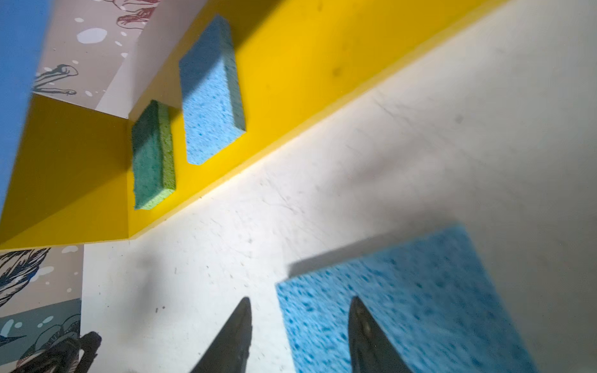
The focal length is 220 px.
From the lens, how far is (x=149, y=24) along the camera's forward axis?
38.7cm

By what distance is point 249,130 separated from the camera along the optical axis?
18.9cm

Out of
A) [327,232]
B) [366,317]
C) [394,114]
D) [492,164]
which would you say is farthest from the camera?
[327,232]

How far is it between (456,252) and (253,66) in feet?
0.640

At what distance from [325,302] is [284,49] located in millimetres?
175

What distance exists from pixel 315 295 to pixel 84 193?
1.186 feet

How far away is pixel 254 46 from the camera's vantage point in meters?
0.192

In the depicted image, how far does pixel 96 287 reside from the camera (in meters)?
0.443

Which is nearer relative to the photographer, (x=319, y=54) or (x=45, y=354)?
(x=319, y=54)

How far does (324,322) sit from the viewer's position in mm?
135

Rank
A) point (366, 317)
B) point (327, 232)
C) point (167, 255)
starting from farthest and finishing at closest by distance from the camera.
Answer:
1. point (167, 255)
2. point (327, 232)
3. point (366, 317)

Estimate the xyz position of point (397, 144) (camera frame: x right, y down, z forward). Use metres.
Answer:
(0.060, -0.024, 0.129)

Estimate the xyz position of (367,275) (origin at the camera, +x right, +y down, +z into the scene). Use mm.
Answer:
(39, 47, 122)

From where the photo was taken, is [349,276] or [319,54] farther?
[319,54]

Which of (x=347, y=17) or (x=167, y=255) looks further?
(x=167, y=255)

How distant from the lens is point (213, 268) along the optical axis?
8.78 inches

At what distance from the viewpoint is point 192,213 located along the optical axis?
0.255 metres

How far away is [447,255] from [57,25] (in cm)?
70.1

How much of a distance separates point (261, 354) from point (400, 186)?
166 millimetres

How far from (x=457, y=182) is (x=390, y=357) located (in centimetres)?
8.8

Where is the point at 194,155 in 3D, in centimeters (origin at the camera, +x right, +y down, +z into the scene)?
(-10.2, -2.8, 21.3)

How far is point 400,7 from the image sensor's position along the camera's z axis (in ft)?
0.399

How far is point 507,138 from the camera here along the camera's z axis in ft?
0.331
